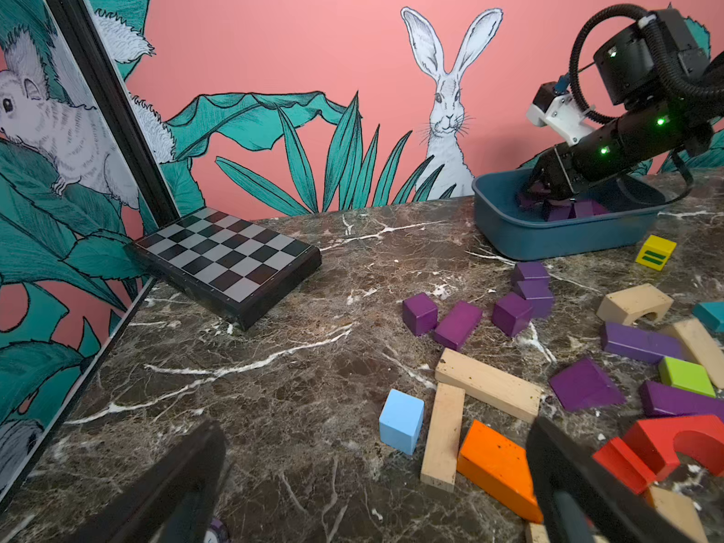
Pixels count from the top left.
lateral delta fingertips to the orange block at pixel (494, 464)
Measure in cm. Maybe 8.5 cm right.
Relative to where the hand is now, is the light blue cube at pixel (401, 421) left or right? Looks like right.
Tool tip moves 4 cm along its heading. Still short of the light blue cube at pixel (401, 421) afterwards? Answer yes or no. yes
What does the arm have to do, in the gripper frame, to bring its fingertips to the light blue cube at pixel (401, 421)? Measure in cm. Move the gripper 2.2 cm right, 12.7 cm down and 9.9 cm forward.
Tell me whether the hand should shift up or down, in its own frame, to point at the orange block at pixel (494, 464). For pointing at the orange block at pixel (494, 464), the required vertical shift in the gripper's own frame is down.
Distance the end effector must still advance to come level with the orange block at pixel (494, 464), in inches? Something like 2.7 in.
